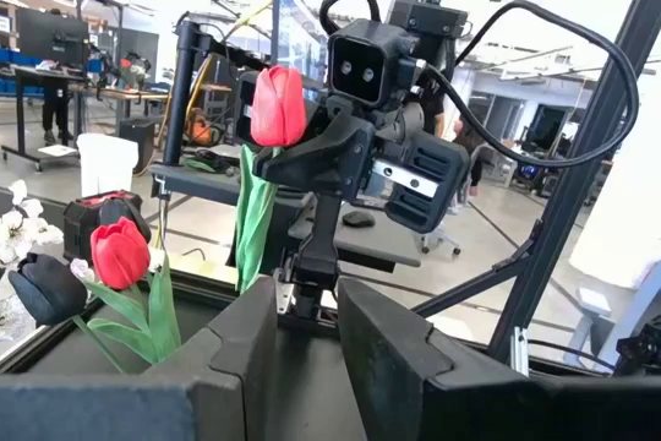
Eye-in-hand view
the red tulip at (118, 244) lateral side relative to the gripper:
left
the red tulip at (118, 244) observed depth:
0.25 m
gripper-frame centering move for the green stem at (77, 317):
left by 0.14 m, then down by 0.09 m
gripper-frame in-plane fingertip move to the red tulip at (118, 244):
left by 0.11 m, then down by 0.04 m
